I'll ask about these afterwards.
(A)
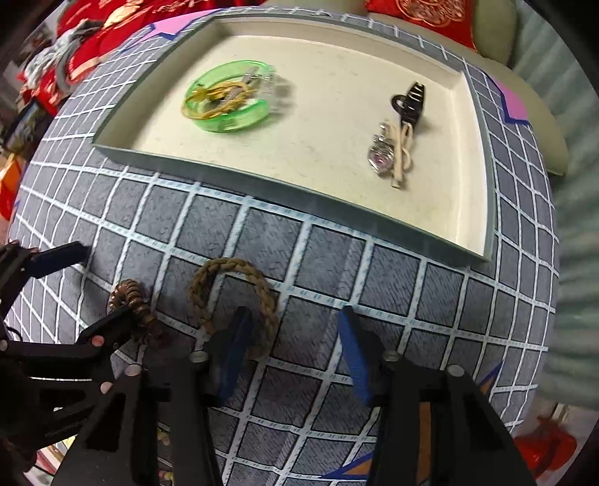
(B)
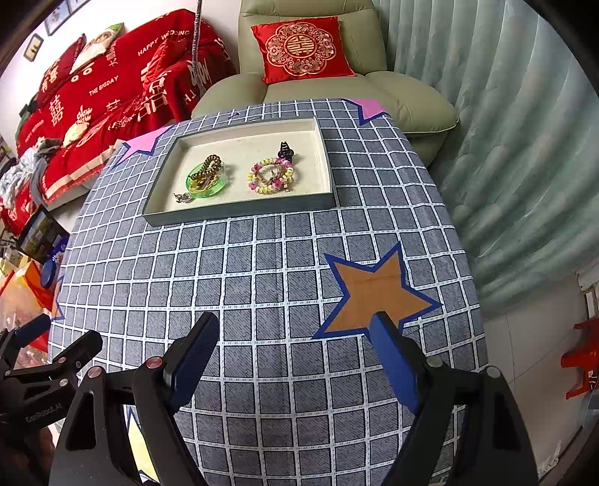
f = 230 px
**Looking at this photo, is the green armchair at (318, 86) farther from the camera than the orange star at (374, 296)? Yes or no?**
Yes

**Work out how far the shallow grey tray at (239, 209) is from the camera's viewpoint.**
30.2 centimeters

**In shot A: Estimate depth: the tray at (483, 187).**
11.0 centimeters

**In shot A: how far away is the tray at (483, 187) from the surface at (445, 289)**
7.5 centimeters

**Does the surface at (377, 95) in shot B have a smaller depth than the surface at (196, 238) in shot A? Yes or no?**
No

